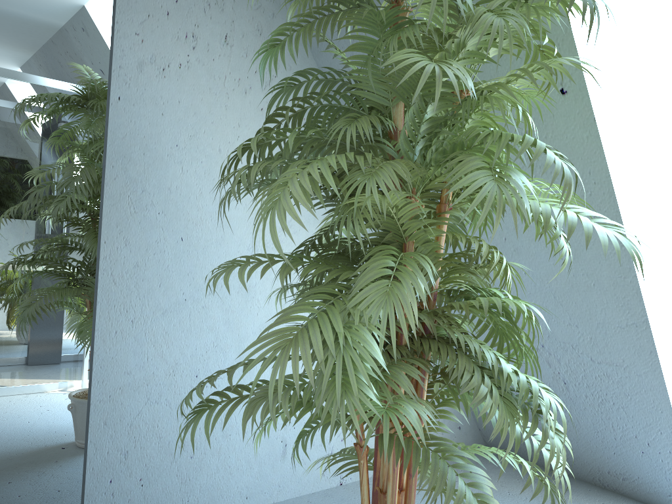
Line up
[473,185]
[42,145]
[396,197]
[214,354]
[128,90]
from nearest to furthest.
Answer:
[473,185]
[396,197]
[42,145]
[128,90]
[214,354]

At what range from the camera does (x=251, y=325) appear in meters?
2.34

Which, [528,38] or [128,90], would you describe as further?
[128,90]

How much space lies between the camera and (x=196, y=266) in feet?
7.15

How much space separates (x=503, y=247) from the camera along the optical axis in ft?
7.77

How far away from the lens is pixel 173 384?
7.02 feet

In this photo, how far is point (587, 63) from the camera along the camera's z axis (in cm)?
109

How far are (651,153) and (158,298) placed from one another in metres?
1.82

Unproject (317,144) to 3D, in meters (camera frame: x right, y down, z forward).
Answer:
(-0.04, -0.25, 1.33)

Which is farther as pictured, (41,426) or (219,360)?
(219,360)

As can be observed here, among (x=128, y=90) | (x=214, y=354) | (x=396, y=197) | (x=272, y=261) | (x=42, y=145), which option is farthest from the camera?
(x=214, y=354)

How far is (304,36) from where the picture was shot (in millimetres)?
1500

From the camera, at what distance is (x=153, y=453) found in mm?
2099

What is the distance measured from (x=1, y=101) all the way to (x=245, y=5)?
3.19 ft

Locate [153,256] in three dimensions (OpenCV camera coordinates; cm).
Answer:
(-65, 2, 207)

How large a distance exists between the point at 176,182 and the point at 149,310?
0.47m

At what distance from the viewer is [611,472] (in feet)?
8.95

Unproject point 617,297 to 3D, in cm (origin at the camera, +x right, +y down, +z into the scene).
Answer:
(103, 17, 212)

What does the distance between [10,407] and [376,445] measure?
3.88 ft

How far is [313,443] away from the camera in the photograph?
2.56 m

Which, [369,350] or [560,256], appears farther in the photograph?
[560,256]

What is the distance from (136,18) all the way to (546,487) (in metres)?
1.94

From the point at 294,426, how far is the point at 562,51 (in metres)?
1.77
